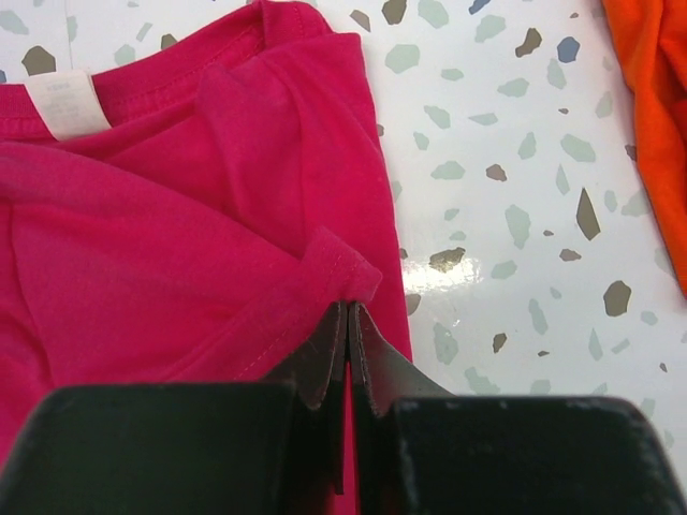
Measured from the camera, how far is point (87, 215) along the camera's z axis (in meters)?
0.177

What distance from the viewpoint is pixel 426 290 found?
0.206m

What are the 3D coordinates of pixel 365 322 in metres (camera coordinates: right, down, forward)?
(0.004, 0.017, 0.125)

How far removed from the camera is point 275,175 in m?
0.190

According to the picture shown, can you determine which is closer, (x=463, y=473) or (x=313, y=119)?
(x=463, y=473)

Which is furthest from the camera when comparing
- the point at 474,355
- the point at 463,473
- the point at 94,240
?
the point at 474,355

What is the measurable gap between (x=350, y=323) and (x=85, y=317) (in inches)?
5.00

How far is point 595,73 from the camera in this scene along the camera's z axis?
0.745ft

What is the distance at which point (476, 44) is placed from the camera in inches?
8.74

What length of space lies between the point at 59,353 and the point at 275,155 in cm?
12.7

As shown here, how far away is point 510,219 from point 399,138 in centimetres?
6.9

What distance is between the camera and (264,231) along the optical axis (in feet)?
0.624

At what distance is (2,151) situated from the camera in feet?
0.569

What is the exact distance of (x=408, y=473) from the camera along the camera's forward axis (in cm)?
3.1

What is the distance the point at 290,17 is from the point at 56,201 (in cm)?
13.2

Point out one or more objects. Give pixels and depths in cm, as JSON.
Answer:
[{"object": "magenta-pink t-shirt", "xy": [162, 237], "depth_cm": 17.8}]

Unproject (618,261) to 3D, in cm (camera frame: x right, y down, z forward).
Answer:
(13.9, -0.1, 21.7)

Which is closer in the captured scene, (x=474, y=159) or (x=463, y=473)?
(x=463, y=473)
